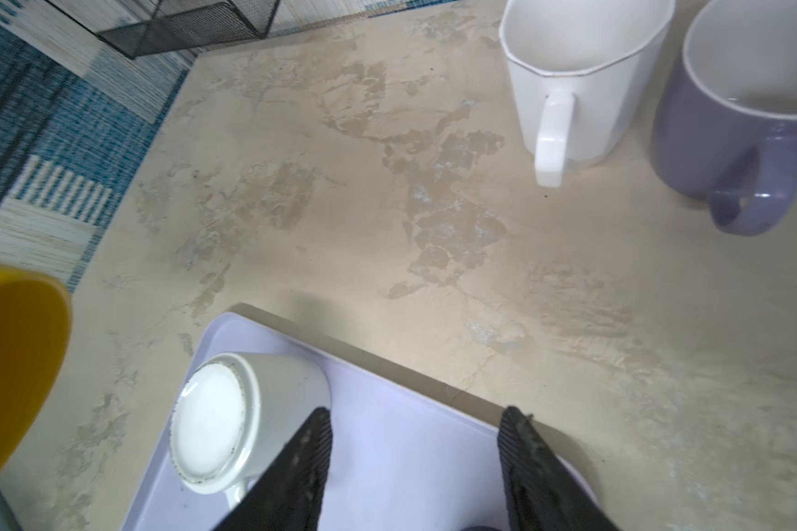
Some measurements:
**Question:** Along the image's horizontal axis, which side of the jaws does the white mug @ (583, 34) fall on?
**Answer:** right

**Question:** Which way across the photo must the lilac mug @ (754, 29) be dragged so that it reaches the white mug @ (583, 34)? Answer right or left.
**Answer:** left

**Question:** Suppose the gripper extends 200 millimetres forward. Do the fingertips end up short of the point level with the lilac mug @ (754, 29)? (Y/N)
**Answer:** N

